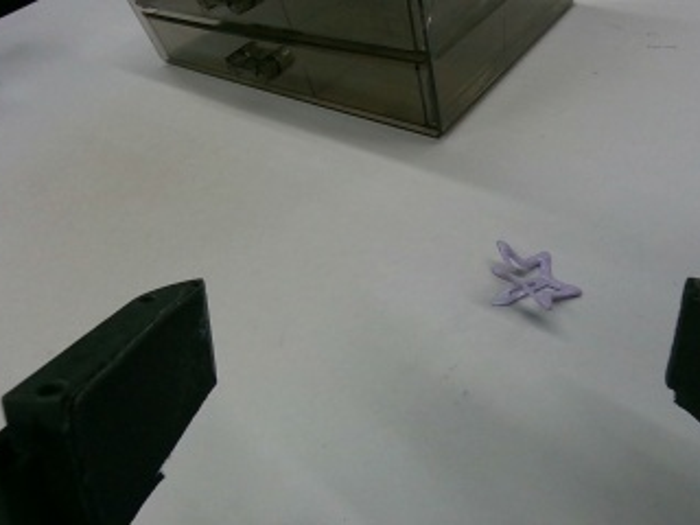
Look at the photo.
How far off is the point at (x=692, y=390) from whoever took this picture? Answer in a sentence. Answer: Its depth is about 7.8 cm.
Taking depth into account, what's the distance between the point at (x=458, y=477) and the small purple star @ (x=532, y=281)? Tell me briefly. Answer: Looks like 6.3 cm.
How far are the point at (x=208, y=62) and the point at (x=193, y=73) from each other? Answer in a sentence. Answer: I'd say 2.5 cm.
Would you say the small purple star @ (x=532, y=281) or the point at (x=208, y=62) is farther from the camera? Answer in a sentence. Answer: The point at (x=208, y=62) is deeper.
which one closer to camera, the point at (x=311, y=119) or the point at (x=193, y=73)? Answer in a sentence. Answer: The point at (x=311, y=119) is in front.
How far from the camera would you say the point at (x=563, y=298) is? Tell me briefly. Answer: 13.7 cm, roughly.
